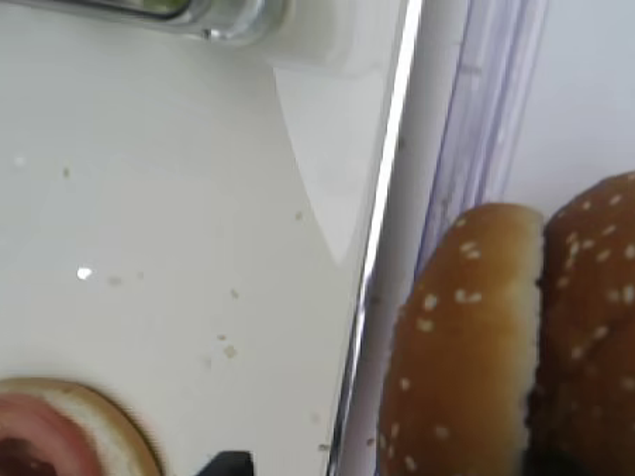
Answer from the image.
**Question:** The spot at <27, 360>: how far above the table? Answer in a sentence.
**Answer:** Its height is 0.0 cm.

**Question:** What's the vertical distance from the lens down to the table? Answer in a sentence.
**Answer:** The camera is at 19.2 cm.

